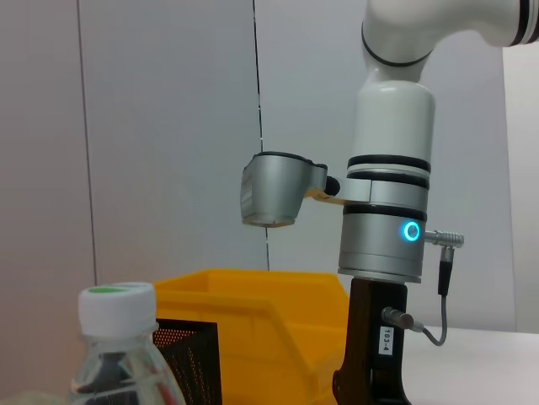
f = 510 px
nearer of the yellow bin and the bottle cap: The bottle cap.
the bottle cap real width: 1.2in.
